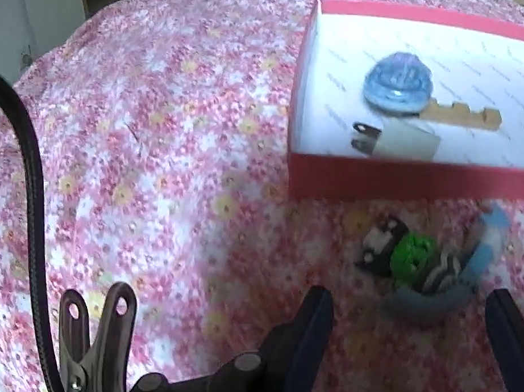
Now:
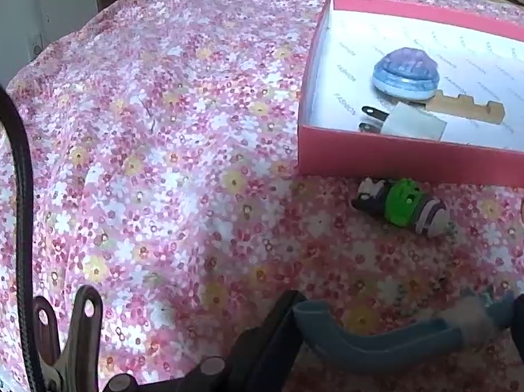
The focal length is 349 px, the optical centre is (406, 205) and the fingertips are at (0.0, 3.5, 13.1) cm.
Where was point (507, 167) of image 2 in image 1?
[505, 181]
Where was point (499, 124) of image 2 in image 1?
[495, 131]
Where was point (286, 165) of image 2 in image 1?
[278, 188]
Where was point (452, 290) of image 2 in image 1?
[451, 313]
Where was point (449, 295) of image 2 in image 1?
[448, 318]
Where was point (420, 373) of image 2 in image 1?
out of view
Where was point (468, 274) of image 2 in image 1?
[467, 296]
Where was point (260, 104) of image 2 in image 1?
[249, 121]
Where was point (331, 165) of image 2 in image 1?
[324, 189]
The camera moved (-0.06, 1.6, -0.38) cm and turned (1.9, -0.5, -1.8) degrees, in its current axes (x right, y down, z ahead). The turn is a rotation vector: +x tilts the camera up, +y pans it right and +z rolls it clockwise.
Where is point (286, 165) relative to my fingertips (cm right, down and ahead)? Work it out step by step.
Same point in image 1: (278, 188)
Lens distortion: small
Without the rotation = (278, 188) rotated by (-1.9, 0.5, 1.8) degrees = (282, 196)
Shift in y = 196 - 165 = 31 px
Pixels from centre = 196 - 205 = -9 px
Depth = (focal length * move down - pixels from centre * move ahead) / shift = (349 * 1.6 - (-9) * (-0.38)) / 31 = (558.4 - 3.42) / 31 = 554.98 / 31 = 17.9 cm
Right of the camera ~ -6.5 cm
Down from the camera ~ -2.2 cm
From the fingertips = (right, down, depth) - fingertips = (-6.5, -2.2, 17.9) - (0.0, 3.5, 13.1) = (-6.5, -5.7, 4.8) cm
Would the fingertips close on that exact spot? no
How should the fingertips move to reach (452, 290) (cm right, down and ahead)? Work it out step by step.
Same point in image 1: (451, 313)
Lens distortion: small
Without the rotation = (451, 313) rotated by (-1.9, 0.5, 1.8) degrees = (451, 327)
Shift in y = 327 - 290 = 37 px
Pixels from centre = 327 - 205 = 122 px
Depth = (focal length * move down - pixels from centre * move ahead) / shift = (349 * 1.6 - 122 * (-0.38)) / 37 = (558.4 - (-46.36)) / 37 = 604.76 / 37 = 16.3 cm
Right of the camera = (x - centre x) * depth / focal length = (452 - 406) * 16.3 / 349 = 2.1 cm
Down from the camera = (y - centre y) * depth / focal length = (290 - 205) * 16.3 / 349 = 4.0 cm
From the fingertips = (right, down, depth) - fingertips = (2.1, 4.0, 16.3) - (0.0, 3.5, 13.1) = (2.1, 0.5, 3.2) cm
Would the fingertips close on that exact spot? no
